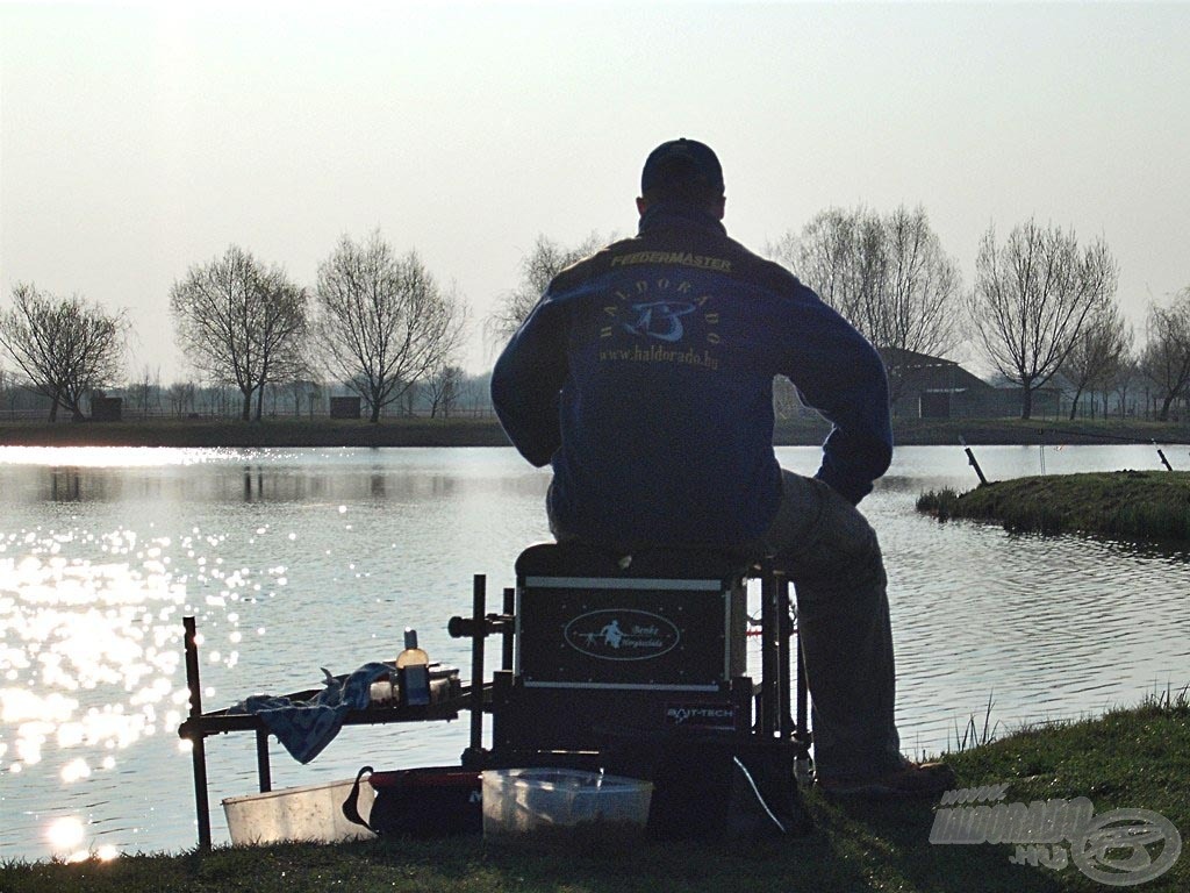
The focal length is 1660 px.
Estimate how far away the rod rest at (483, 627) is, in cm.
466.0
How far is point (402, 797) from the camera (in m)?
4.352
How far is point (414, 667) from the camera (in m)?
4.734
